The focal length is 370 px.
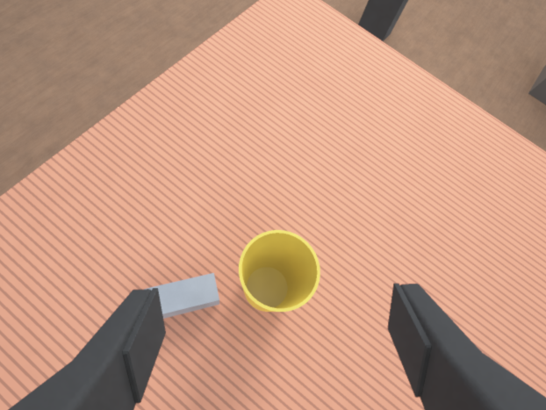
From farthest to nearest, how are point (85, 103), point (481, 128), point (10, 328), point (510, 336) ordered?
point (85, 103), point (481, 128), point (510, 336), point (10, 328)

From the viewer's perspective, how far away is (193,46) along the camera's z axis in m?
1.458

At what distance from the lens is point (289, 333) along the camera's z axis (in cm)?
44.7

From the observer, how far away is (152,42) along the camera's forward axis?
143.7 cm

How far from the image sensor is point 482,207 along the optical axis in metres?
0.556

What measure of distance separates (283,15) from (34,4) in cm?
129.9

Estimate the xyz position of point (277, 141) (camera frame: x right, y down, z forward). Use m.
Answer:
(0.007, -0.095, 0.550)

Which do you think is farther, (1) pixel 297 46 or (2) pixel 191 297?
(1) pixel 297 46

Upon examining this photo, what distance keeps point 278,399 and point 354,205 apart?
0.888ft

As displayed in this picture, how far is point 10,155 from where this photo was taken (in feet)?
3.876

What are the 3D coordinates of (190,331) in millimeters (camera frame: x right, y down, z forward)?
(-98, 149, 432)

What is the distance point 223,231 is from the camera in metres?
0.485

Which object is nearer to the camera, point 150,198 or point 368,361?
point 368,361

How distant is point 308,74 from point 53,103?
1065mm

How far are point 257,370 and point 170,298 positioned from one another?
13.2cm

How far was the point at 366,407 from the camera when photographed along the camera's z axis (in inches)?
16.82

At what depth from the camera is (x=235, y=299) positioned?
1.487 feet
